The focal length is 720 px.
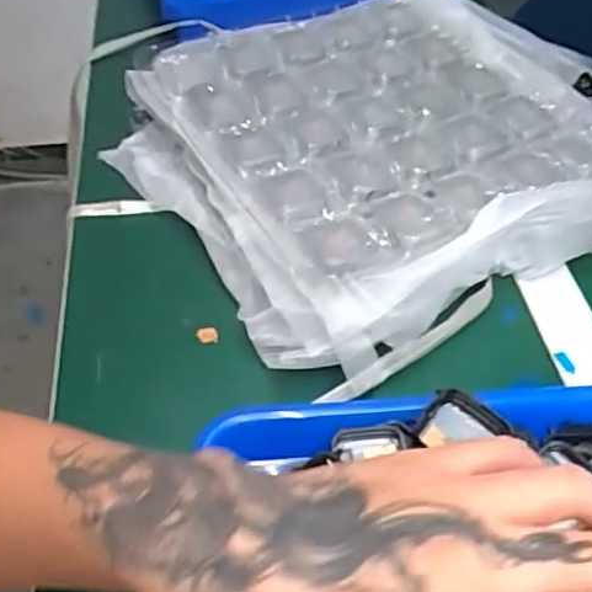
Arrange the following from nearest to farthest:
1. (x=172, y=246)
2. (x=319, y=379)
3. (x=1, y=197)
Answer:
(x=319, y=379) → (x=172, y=246) → (x=1, y=197)

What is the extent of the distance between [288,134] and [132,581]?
0.348 meters

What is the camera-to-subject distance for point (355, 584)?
0.208 m

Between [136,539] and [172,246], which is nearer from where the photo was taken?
[136,539]

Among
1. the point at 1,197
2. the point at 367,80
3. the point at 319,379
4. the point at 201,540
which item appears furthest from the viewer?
the point at 1,197

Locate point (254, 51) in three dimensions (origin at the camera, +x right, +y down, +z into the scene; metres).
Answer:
(-0.033, -0.195, 0.565)

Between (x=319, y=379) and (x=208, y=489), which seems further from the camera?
(x=319, y=379)

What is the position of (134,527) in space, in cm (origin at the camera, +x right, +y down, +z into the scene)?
(-5.2, 7.5, 23.5)

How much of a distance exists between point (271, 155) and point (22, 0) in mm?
1139

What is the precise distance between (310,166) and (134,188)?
0.138m

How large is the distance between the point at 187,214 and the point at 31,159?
126.0cm

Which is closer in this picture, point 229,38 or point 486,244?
point 486,244

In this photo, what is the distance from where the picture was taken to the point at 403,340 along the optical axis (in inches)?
16.58

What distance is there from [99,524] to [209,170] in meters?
0.296

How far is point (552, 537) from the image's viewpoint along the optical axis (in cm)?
21.9

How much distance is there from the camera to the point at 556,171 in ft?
1.527

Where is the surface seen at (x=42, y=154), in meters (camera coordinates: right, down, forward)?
(-0.570, -0.319, 1.605)

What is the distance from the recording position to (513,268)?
47.9 cm

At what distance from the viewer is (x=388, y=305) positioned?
0.396 meters

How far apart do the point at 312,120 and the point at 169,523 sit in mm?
358

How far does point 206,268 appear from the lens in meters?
0.472

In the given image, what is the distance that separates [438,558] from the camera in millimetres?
210

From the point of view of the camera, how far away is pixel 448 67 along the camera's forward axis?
57.8cm
